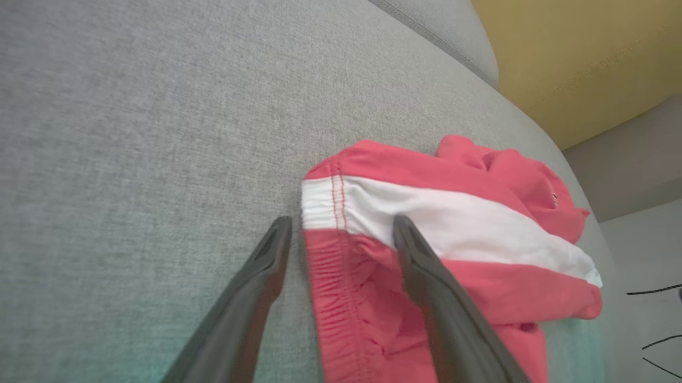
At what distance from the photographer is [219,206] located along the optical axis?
10.2 centimetres

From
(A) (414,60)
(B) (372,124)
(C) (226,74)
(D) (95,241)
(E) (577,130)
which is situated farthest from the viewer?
(E) (577,130)

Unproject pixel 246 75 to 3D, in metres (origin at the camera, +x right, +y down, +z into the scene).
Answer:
(-0.048, -0.066, 0.132)

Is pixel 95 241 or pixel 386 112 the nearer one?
pixel 95 241

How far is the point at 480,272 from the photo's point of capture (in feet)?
0.354

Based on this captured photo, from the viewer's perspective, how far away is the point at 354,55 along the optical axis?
0.195m

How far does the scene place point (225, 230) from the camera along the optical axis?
0.100 m

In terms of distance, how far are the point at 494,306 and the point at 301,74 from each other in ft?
0.510

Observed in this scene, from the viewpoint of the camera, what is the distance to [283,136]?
0.425 feet

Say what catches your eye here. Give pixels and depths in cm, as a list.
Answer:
- garment [453,234]: 10.9 cm

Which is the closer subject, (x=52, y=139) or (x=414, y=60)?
(x=52, y=139)

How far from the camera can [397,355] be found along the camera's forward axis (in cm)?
11.0

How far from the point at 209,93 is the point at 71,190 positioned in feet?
0.213

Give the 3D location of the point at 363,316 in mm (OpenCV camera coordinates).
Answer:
(9, 45, 103)

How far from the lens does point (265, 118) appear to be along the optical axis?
0.418ft

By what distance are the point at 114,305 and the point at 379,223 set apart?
92 mm

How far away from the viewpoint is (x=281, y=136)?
0.129 metres

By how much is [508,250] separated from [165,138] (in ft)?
0.504
